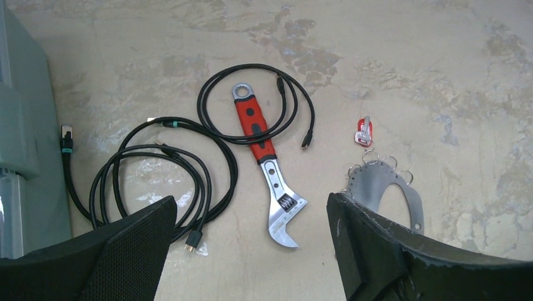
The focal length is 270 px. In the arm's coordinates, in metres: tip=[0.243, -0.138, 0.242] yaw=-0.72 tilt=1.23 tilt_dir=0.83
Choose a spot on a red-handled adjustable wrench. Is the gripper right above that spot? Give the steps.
Red-handled adjustable wrench: pixel (287, 203)
Spot straight below the gripper: (249, 234)
Offset right in the image ≈ 0.050 m
Offset up in the image ≈ 0.040 m
Image right, in the arm's axes = (cos(yaw), sin(yaw)) = (cos(-0.72), sin(-0.72)) = (0.752, -0.659)
Image up, in the arm's axes = (-sin(yaw), cos(yaw)) = (0.659, 0.752)
Move = offset right * image right + offset up * image up = 0.050 * (0.752, -0.659) + 0.040 * (0.659, 0.752) = (0.064, -0.003) m
New position = tip + move = (0.243, -0.138) + (0.064, -0.003) = (0.307, -0.141) m
Length of the move = sqrt(0.064^2 + (-0.003)^2) = 0.064 m
Lined up (within 0.02 m)? 0.064 >= 0.02, so no
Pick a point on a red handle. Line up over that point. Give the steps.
Red handle: pixel (249, 109)
Spot straight below the gripper: (249, 234)
Offset right in the image ≈ -0.007 m
Offset up in the image ≈ 0.179 m
Image right, in the arm's axes = (cos(yaw), sin(yaw)) = (cos(-0.72), sin(-0.72)) = (0.752, -0.659)
Image up, in the arm's axes = (-sin(yaw), cos(yaw)) = (0.659, 0.752)
Move = offset right * image right + offset up * image up = -0.007 * (0.752, -0.659) + 0.179 * (0.659, 0.752) = (0.113, 0.139) m
New position = tip + move = (0.243, -0.138) + (0.113, 0.139) = (0.356, 0.001) m
Length of the move = sqrt(0.113^2 + 0.139^2) = 0.179 m
Lined up already (within 0.02 m)? 0.179 >= 0.02, so no
